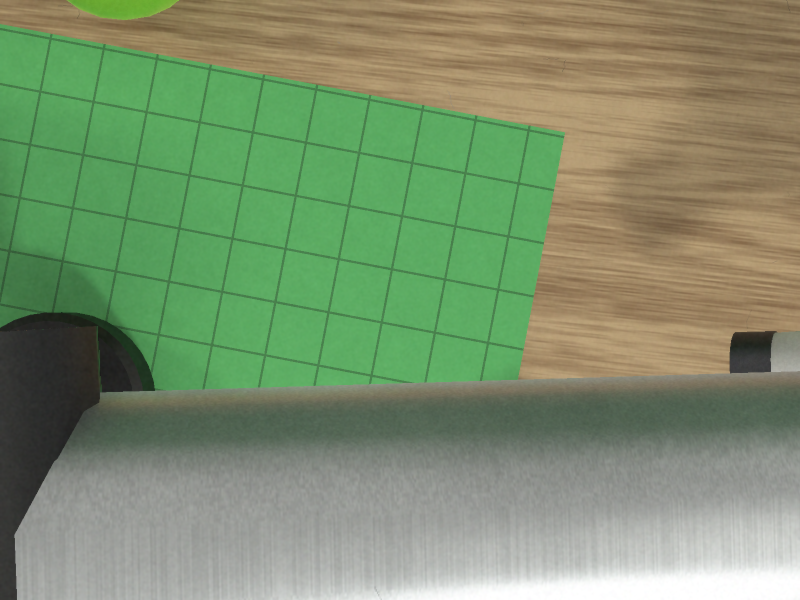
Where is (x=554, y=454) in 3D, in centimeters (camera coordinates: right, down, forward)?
(2.6, 2.6, 20.1)

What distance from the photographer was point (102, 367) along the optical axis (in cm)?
56.3

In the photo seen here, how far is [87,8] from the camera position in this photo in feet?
1.822

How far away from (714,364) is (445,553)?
432mm

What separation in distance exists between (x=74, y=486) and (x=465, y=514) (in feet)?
0.203

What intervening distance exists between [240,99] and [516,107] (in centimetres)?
13.7

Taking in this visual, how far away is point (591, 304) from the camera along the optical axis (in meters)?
0.599

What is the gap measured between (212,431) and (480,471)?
1.75 inches

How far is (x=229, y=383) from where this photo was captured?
59.9 centimetres

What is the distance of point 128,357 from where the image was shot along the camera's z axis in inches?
22.31

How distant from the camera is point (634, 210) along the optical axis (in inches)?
23.61

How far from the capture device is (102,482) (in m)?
0.189

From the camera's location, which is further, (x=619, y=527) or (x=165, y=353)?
(x=165, y=353)

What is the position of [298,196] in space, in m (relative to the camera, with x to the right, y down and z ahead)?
(-0.050, -0.051, 0.599)

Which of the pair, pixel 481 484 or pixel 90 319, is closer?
pixel 481 484

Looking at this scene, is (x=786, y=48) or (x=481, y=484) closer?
(x=481, y=484)

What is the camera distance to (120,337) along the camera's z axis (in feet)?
1.898

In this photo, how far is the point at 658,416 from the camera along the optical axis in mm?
210

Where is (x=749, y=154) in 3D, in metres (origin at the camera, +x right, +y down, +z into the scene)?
(0.174, -0.072, 0.600)

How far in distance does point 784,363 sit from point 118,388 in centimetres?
29.9

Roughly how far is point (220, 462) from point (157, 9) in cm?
41.3
